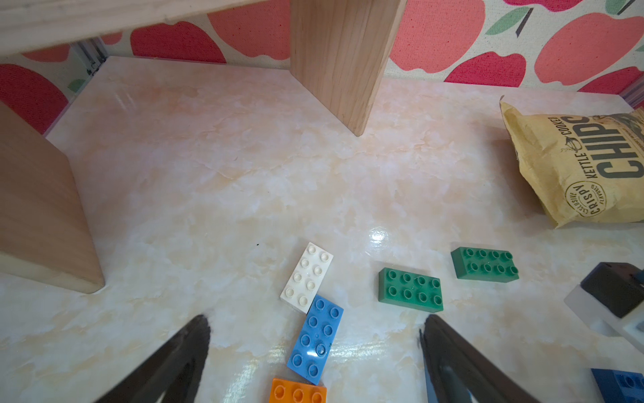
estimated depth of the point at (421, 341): 237 mm
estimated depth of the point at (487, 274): 261 mm
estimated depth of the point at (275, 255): 269 mm
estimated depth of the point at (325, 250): 277 mm
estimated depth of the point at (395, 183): 339 mm
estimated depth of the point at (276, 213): 297 mm
